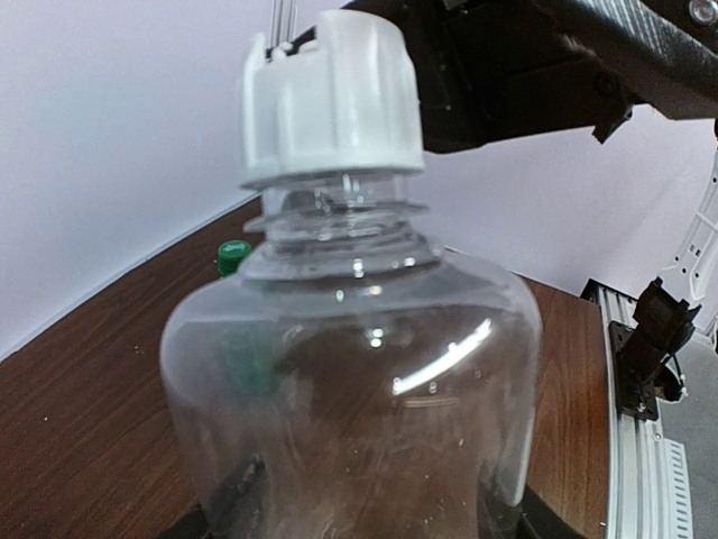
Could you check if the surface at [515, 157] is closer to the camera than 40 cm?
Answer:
nope
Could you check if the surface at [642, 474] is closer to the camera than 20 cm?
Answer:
nope
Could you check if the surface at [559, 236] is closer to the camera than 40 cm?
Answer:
nope
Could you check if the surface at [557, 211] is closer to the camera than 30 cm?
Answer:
nope
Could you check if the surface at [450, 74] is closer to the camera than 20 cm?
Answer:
yep
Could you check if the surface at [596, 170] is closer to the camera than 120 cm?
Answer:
yep
